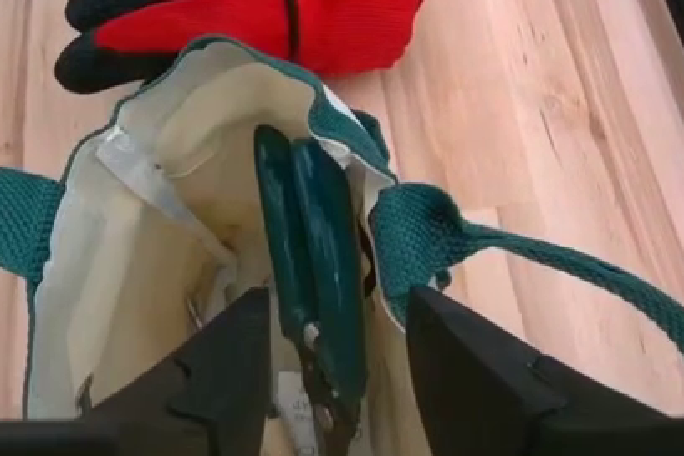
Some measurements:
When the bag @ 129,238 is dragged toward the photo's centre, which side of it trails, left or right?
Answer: left
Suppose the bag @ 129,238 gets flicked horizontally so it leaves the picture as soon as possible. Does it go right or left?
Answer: left
